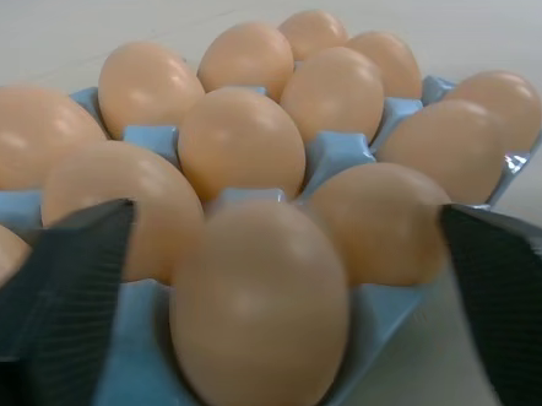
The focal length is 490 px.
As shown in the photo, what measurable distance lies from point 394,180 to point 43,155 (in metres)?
0.100

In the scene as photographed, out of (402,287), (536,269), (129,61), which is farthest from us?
(129,61)

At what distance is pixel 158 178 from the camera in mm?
125

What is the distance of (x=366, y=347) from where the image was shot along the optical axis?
0.105 meters

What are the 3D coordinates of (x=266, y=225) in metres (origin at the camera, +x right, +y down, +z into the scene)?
(-0.001, 0.004, 0.099)

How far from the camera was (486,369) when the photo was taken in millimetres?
86

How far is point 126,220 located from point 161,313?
23mm

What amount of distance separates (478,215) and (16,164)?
123 mm

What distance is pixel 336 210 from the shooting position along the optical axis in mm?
123

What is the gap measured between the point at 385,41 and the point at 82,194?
143mm

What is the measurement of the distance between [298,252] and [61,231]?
0.143 feet

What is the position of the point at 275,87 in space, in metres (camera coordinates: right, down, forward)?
(0.002, -0.044, 0.182)

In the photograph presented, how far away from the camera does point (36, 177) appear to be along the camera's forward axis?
0.453ft

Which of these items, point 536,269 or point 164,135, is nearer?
point 536,269

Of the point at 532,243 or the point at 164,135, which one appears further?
the point at 164,135

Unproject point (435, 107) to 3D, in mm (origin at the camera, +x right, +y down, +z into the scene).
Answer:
(54, -31, 159)

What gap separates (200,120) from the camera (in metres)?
0.148

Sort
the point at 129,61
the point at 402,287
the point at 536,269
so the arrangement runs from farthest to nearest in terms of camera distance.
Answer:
the point at 129,61, the point at 402,287, the point at 536,269

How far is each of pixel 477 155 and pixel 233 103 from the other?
0.075 metres

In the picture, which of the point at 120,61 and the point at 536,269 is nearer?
the point at 536,269

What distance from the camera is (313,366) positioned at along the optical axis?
92 millimetres

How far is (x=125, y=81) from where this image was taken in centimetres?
16.7

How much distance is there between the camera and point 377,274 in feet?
0.376
